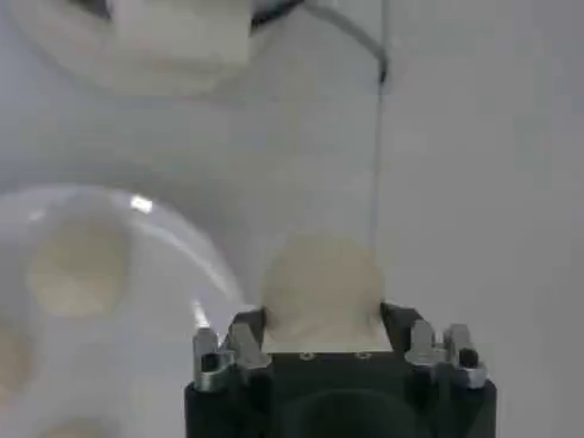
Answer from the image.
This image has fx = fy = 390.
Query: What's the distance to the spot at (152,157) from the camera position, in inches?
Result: It's 15.9 inches away.
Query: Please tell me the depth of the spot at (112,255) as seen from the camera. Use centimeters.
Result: About 37.1 centimeters.
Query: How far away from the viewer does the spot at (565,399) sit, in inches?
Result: Approximately 25.1 inches.
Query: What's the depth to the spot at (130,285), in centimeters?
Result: The camera is 37.9 centimeters from the spot at (130,285).
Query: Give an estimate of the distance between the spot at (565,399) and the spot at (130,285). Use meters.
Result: I get 0.722 meters.
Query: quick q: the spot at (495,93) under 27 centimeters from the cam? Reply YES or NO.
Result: NO
